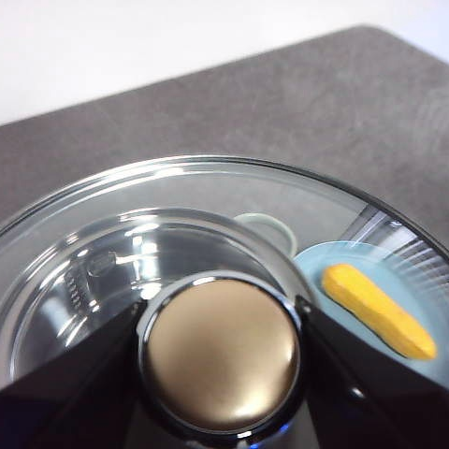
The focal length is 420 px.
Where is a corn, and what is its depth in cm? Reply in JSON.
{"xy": [378, 311], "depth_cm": 45.1}
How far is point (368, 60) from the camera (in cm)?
88.5
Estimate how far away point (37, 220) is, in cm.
19.5
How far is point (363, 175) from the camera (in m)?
0.641
